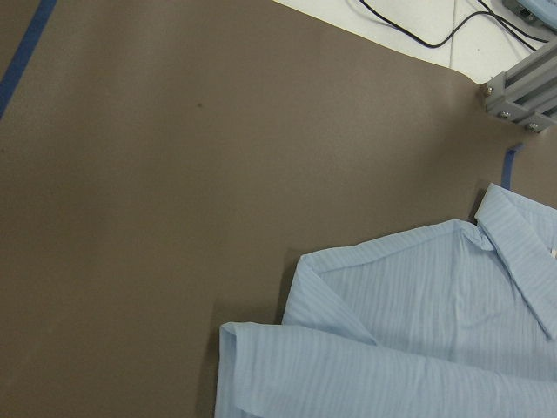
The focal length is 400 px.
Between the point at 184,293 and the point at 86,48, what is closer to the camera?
the point at 184,293

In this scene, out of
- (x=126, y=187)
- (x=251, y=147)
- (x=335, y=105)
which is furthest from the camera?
(x=335, y=105)

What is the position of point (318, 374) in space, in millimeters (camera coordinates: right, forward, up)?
(27, 272, -109)

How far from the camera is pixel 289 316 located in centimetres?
27.6

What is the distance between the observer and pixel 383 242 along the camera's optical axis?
31.2cm

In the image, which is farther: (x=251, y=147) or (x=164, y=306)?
(x=251, y=147)

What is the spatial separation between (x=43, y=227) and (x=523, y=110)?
389 millimetres

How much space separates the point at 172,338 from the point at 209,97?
170 mm

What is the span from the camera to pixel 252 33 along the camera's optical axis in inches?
12.80

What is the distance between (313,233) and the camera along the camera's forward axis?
0.297m

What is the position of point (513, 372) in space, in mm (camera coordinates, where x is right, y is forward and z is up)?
(185, 317, -127)

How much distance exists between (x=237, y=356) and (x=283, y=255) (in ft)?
0.242

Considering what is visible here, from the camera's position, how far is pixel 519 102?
355 millimetres

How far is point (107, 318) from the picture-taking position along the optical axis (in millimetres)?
243

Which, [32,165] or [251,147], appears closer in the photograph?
[32,165]

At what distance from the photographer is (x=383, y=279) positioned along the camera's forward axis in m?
0.304

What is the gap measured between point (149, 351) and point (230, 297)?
59 mm

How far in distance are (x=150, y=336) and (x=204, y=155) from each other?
12.6cm

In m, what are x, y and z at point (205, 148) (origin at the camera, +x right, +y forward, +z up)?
(-0.052, 0.289, 0.045)

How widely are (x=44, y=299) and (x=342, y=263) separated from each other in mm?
194

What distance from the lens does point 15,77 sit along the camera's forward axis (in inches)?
10.33

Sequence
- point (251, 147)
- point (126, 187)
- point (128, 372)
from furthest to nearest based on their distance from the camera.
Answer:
point (251, 147) → point (126, 187) → point (128, 372)

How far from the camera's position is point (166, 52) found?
0.980 feet
